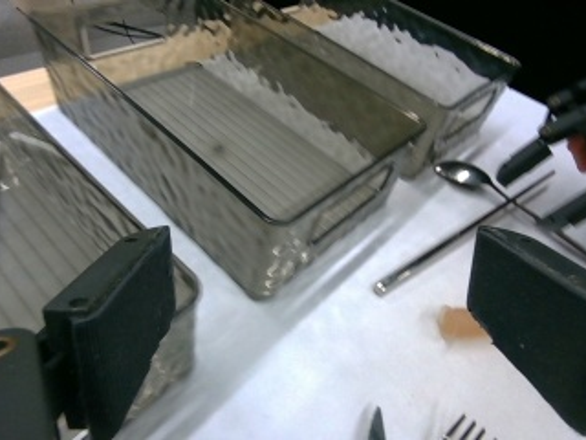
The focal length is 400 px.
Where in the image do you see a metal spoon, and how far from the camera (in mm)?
[462,175], 363 mm

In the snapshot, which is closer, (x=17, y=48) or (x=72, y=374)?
(x=72, y=374)

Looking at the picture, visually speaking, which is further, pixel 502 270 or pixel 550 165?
pixel 550 165

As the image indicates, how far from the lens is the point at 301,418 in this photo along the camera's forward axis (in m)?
0.207

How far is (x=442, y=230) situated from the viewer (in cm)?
32.1

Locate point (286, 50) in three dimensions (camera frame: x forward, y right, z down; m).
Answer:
(0.331, -0.005, -0.141)

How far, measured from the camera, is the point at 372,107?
0.979 feet

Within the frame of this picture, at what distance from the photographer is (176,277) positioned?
0.564ft

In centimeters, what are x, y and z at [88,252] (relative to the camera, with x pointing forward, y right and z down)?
(24.7, -12.8, 2.0)

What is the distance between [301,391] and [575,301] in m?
0.174

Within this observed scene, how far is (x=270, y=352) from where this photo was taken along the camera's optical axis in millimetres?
228

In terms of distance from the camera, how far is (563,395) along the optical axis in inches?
2.82

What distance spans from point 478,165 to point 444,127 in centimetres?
9.1

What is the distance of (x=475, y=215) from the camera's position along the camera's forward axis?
0.340 meters

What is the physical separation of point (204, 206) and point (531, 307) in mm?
185

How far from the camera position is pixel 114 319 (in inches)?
2.65

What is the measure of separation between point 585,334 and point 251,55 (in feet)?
1.160

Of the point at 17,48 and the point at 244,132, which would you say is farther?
the point at 17,48
